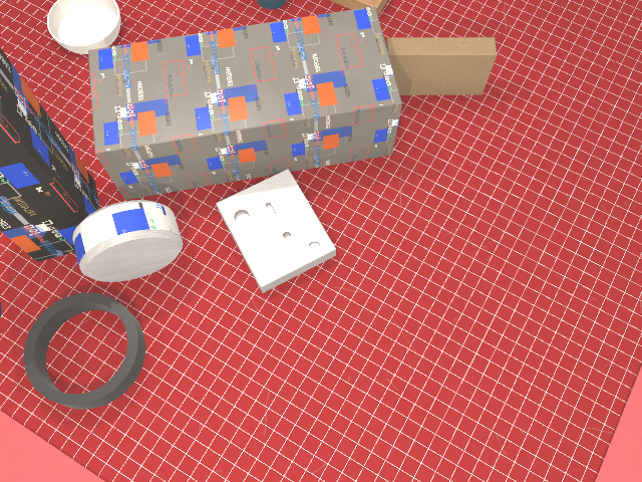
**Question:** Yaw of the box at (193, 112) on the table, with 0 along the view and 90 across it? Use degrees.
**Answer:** 80 degrees.

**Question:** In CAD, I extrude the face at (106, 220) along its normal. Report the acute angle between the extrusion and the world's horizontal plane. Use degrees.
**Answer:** 83 degrees.

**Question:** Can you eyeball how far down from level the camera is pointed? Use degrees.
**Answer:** 68 degrees.

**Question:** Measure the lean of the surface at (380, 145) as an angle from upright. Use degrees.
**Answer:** 0 degrees.

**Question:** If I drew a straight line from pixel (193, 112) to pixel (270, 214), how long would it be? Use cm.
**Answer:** 11.3 cm.

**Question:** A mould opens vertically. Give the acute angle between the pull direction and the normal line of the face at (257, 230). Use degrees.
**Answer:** 0 degrees.

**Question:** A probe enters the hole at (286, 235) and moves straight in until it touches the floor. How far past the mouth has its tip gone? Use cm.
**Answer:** 0.5 cm.

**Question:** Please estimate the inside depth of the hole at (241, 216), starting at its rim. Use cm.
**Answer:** 0.6 cm.

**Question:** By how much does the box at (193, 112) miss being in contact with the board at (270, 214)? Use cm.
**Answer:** 0.4 cm.

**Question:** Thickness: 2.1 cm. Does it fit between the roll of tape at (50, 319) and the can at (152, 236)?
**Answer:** No.

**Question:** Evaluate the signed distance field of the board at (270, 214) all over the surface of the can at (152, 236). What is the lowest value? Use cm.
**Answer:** 4.2 cm.

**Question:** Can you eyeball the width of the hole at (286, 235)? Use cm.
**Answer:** 0.7 cm.

